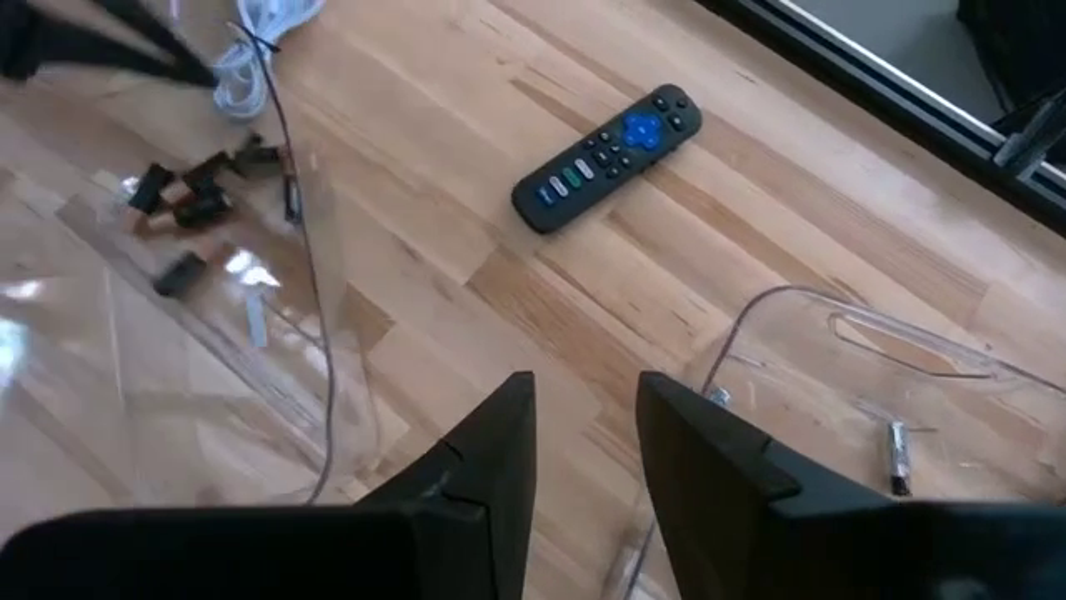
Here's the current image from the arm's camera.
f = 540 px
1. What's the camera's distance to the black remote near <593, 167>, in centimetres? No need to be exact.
35 cm.
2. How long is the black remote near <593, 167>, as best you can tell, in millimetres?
140 mm.
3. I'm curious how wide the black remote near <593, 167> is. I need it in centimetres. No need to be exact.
4 cm.
